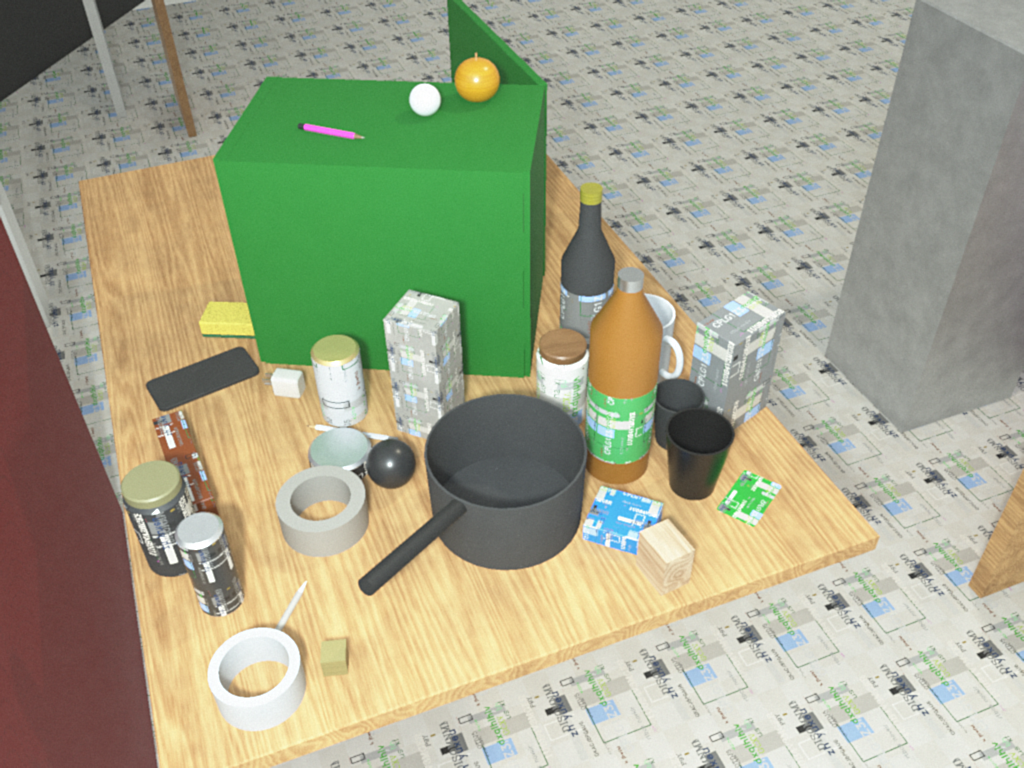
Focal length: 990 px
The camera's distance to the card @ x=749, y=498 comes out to 1.30 m.
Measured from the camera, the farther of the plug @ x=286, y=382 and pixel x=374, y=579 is the plug @ x=286, y=382.
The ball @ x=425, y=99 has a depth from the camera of 1.35 m.
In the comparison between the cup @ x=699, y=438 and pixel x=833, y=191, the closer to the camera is the cup @ x=699, y=438.
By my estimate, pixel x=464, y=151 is 1.30 m from the camera.
